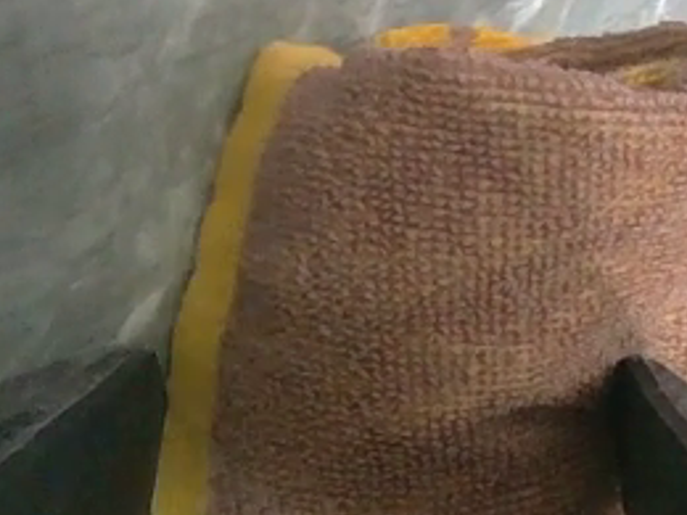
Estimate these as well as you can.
What's the straight distance from point (x=632, y=447) over to point (x=117, y=88)? Measure in cm. Leave out the unit.

7.6

How far does the camera sit from point (x=632, y=447)? Measure in cm. Leave out the unit.

13.5

I need to know: is point (x=99, y=500) over 7 cm from the camera? Yes or no?

yes

Tell me the distance between the camera and point (x=120, y=54). Measure in cm. Leave out the unit.

13.9

